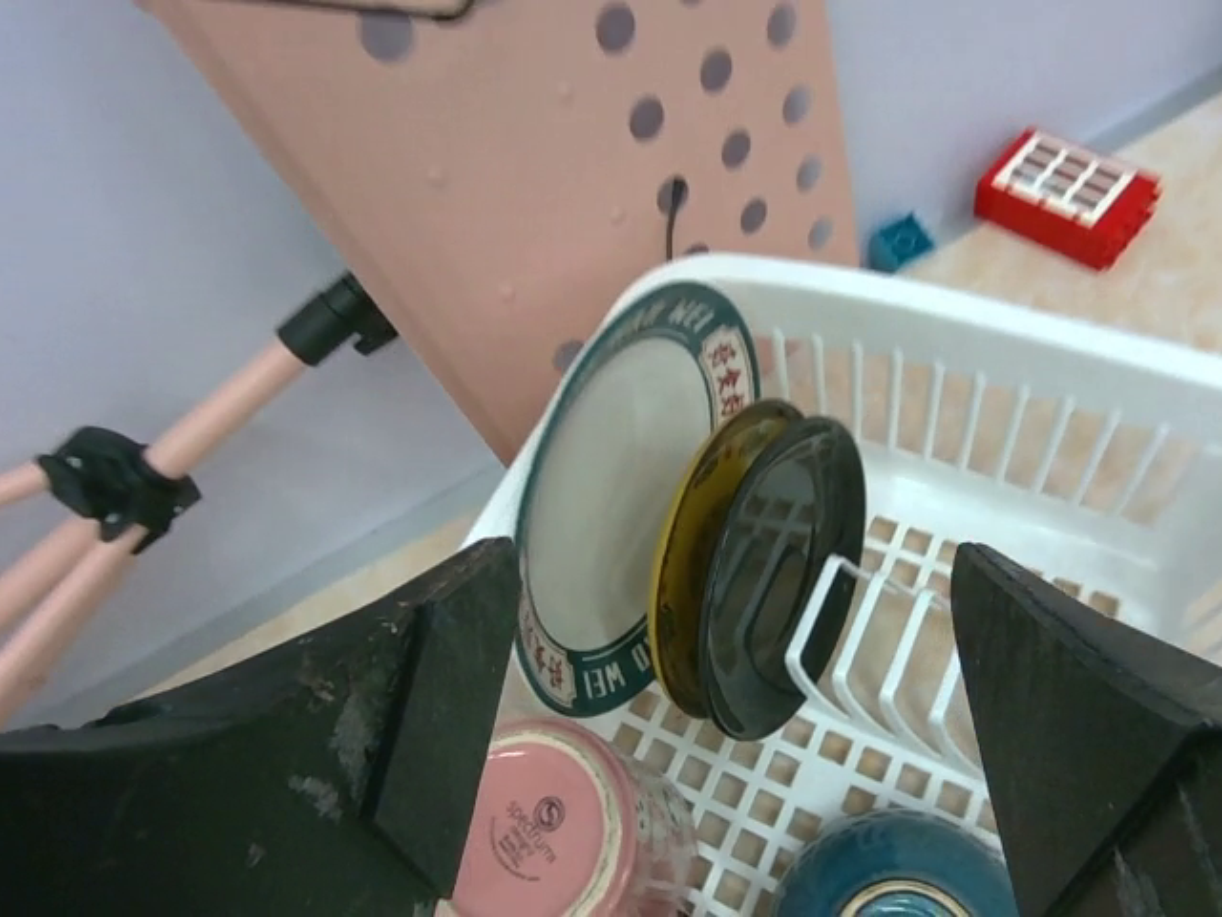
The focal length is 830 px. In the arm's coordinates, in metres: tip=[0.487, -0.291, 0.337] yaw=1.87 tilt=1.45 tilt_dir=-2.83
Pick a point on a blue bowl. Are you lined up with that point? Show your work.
Blue bowl: pixel (890, 864)
Spot straight below the gripper: (819, 835)
Error right in the image: about 0.030 m
Error up in the image: about -0.021 m
Image right, in the arm's axes = (cos(yaw), sin(yaw)) = (cos(1.87), sin(1.87)) = (-0.295, 0.956)
Image up, in the arm's axes = (-sin(yaw), cos(yaw)) = (-0.956, -0.295)
Move = error right * image right + error up * image up = 0.030 * (-0.295, 0.956) + (-0.021) * (-0.956, -0.295) = (0.011, 0.035) m
Goal = tip + move = (0.487, -0.291) + (0.011, 0.035) = (0.498, -0.256) m
Length of the move = sqrt(0.011^2 + 0.035^2) = 0.037 m
Lined up (within 0.02 m)? 0.037 >= 0.02, so no
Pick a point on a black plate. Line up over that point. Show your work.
Black plate: pixel (795, 516)
Spot straight below the gripper: (819, 835)
Error right in the image: about 0.001 m
Error up in the image: about 0.121 m
Image right, in the arm's axes = (cos(yaw), sin(yaw)) = (cos(1.87), sin(1.87)) = (-0.295, 0.956)
Image up, in the arm's axes = (-sin(yaw), cos(yaw)) = (-0.956, -0.295)
Move = error right * image right + error up * image up = 0.001 * (-0.295, 0.956) + 0.121 * (-0.956, -0.295) = (-0.116, -0.035) m
Goal = tip + move = (0.487, -0.291) + (-0.116, -0.035) = (0.371, -0.326) m
Length of the move = sqrt((-0.116)^2 + (-0.035)^2) = 0.121 m
Lined up already (within 0.02 m)? 0.121 >= 0.02, so no
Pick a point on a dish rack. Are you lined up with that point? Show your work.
Dish rack: pixel (1156, 467)
Spot straight below the gripper: (819, 835)
Error right in the image: about 0.177 m
Error up in the image: about 0.153 m
Image right, in the arm's axes = (cos(yaw), sin(yaw)) = (cos(1.87), sin(1.87)) = (-0.295, 0.956)
Image up, in the arm's axes = (-sin(yaw), cos(yaw)) = (-0.956, -0.295)
Move = error right * image right + error up * image up = 0.177 * (-0.295, 0.956) + 0.153 * (-0.956, -0.295) = (-0.198, 0.124) m
Goal = tip + move = (0.487, -0.291) + (-0.198, 0.124) = (0.289, -0.167) m
Length of the move = sqrt((-0.198)^2 + 0.124^2) = 0.234 m
Lined up (within 0.02 m)? 0.234 >= 0.02, so no
